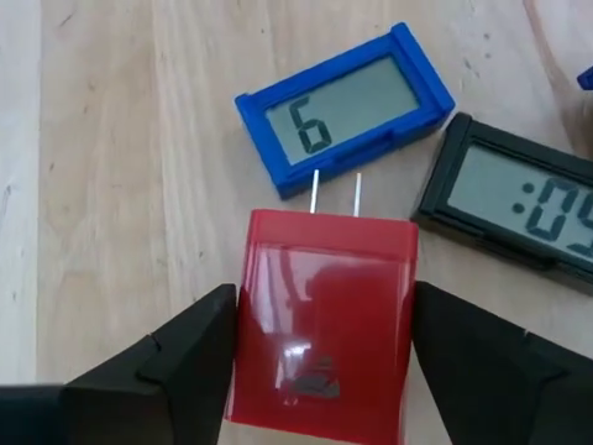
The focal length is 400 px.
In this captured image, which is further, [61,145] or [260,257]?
[61,145]

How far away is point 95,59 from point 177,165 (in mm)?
59

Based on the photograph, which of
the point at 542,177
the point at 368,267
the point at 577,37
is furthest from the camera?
the point at 577,37

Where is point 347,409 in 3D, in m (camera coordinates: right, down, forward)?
(0.012, 0.044, 0.093)

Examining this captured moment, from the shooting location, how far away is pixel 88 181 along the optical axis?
142mm

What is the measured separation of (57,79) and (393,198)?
0.137 metres

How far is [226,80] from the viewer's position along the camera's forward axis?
14.9 cm

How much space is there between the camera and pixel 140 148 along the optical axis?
14.4 centimetres

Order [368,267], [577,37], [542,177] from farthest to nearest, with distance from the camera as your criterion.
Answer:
[577,37] → [542,177] → [368,267]

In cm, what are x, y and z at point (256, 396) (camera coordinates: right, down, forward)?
(-1.0, 4.2, 9.5)

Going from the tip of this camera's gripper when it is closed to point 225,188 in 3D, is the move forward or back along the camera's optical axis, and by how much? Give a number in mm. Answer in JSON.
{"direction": "forward", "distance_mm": 28}

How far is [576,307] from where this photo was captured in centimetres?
12.1

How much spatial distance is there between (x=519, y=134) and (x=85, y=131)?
154 mm

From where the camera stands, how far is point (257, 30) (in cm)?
15.3

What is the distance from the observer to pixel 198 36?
15.4cm

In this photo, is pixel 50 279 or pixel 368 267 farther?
pixel 50 279

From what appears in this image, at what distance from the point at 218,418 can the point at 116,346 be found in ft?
0.198

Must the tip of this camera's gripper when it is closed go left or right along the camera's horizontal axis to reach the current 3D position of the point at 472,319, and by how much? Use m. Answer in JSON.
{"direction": "right", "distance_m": 0.029}

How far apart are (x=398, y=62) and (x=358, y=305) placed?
0.081m

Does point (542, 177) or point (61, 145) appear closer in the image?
point (542, 177)

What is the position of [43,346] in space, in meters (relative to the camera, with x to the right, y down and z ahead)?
(-0.084, 0.041, 0.128)

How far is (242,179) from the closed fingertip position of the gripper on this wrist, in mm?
52

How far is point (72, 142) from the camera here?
146mm

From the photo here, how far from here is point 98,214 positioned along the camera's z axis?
5.46 inches

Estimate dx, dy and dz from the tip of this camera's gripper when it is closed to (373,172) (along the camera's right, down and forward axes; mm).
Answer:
(19, -37, 27)

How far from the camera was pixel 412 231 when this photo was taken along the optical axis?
0.100 meters

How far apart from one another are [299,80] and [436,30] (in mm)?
59
